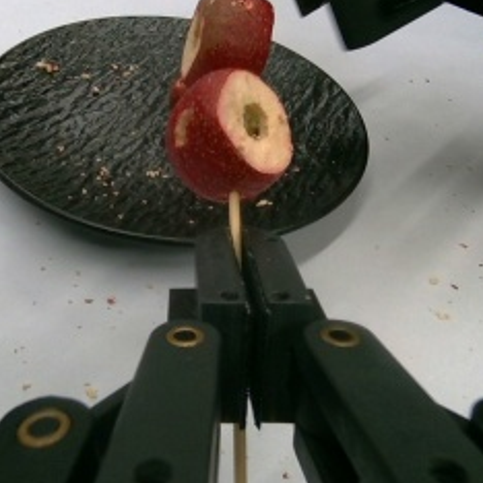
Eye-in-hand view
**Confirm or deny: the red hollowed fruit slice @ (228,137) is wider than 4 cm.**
No

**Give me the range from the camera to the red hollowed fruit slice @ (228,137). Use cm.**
It's roughly 8.3 cm from the lens.

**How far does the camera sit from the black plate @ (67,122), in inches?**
Approximately 9.2 in.

